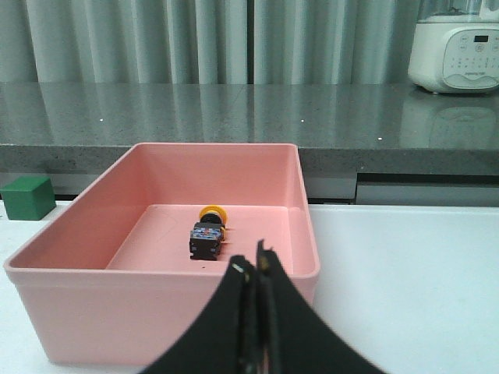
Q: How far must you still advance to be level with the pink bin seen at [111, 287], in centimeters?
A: 14.1 cm
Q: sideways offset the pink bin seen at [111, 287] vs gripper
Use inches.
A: 4.1 in to the left
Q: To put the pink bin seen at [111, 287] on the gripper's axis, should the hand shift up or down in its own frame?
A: down
